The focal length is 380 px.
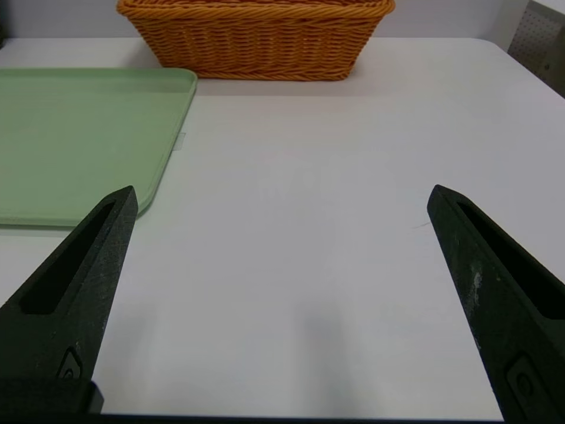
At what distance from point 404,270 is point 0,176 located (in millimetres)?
313

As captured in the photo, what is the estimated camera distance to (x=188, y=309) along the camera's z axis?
21.1 cm

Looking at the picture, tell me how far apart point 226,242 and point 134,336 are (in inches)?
3.24

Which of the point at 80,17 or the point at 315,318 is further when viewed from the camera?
the point at 80,17

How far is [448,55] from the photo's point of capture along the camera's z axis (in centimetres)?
52.2

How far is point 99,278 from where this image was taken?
0.278 ft

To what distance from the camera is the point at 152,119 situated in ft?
1.196

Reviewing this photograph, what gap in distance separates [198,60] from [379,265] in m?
0.320

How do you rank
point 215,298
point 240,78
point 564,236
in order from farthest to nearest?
point 240,78 > point 564,236 > point 215,298

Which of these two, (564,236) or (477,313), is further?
(564,236)

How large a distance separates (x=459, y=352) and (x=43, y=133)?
0.373 meters

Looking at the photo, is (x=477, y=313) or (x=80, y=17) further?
(x=80, y=17)

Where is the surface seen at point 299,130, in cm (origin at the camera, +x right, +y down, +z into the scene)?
(1.5, -7.6, 36.2)

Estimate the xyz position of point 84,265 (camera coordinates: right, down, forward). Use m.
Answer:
(-0.044, 0.012, 0.080)

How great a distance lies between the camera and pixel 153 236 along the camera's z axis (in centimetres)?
25.1

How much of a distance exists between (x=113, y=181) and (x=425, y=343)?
0.799ft

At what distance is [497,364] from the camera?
8.6 cm

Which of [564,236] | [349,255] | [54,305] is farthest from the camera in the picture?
[564,236]

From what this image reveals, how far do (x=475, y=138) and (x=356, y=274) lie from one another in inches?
8.17

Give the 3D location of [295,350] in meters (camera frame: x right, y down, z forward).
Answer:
(0.006, 0.071, 0.196)

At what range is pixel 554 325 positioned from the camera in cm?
7.4

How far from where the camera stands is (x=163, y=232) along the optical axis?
25.4cm

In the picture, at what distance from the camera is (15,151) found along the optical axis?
31.6 cm
